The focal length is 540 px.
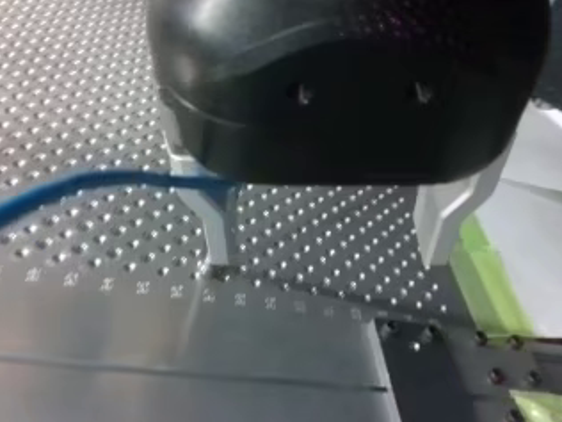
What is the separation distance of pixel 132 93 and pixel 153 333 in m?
0.251

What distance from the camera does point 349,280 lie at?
38.1cm

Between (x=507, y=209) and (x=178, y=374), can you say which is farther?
(x=507, y=209)

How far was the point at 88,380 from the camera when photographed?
10.65 inches

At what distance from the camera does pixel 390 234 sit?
0.435 metres

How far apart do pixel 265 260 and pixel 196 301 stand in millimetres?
63

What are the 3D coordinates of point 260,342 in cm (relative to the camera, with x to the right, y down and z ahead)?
(-1.2, 7.8, 31.9)

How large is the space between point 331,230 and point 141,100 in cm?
20.2

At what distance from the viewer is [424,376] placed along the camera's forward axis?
13.03 inches

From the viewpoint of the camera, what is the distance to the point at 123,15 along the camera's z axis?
58.1cm

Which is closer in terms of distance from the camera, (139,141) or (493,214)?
(139,141)

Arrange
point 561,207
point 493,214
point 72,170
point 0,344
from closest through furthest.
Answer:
point 0,344 < point 72,170 < point 493,214 < point 561,207

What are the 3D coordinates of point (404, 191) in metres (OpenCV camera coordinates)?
(0.112, -0.018, 0.490)

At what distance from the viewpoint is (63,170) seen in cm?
37.8

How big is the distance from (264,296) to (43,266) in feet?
0.433

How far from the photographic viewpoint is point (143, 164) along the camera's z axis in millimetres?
408

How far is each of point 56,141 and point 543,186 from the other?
49.1 centimetres

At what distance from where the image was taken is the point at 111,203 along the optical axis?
36.7cm

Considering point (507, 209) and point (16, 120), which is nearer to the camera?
point (16, 120)

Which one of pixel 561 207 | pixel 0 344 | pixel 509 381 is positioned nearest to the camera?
pixel 0 344

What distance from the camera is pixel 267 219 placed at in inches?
15.89

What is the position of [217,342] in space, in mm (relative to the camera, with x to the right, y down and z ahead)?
(-36, 76, 310)

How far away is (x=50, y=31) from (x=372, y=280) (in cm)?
37.5
